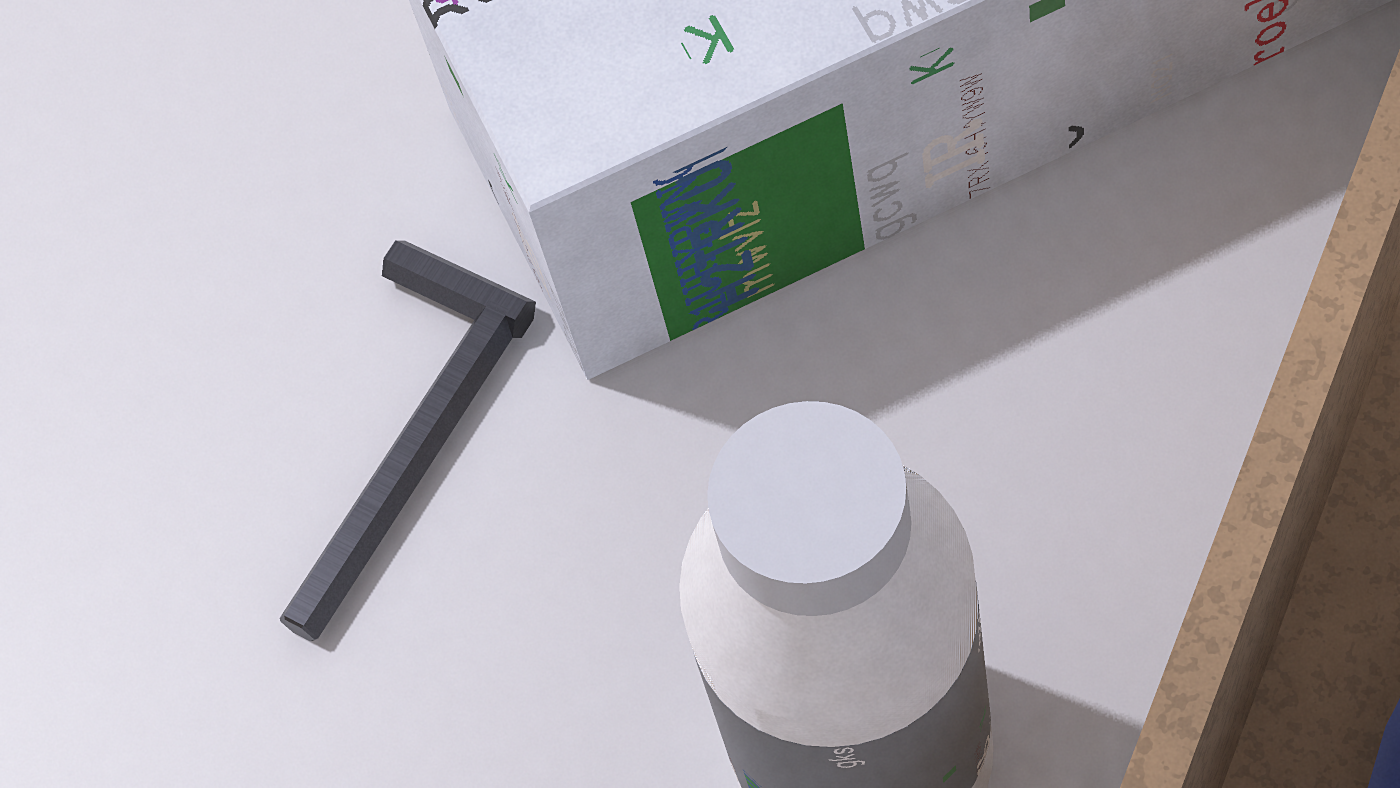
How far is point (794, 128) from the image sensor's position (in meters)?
0.56

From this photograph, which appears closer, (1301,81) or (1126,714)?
(1126,714)

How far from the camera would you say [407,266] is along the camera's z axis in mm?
611

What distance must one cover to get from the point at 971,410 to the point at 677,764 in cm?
9.0

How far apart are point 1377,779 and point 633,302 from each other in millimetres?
166

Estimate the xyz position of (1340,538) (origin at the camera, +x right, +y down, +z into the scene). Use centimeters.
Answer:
(11.9, 2.7, 56.6)

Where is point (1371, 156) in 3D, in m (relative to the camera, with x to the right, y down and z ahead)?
(0.114, -0.040, 0.519)

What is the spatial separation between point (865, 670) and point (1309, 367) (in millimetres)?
93

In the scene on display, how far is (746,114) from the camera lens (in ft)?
1.79

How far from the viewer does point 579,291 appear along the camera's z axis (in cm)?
57.3

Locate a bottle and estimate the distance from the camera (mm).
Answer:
[835,611], 463 mm

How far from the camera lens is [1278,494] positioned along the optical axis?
0.49 meters

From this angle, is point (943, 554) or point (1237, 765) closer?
point (943, 554)

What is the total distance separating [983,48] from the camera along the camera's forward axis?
0.56m

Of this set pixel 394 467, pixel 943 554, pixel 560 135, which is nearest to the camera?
pixel 943 554

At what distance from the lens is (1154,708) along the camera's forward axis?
481 mm

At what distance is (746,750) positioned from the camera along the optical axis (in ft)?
1.68

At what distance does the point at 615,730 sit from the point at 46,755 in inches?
4.32
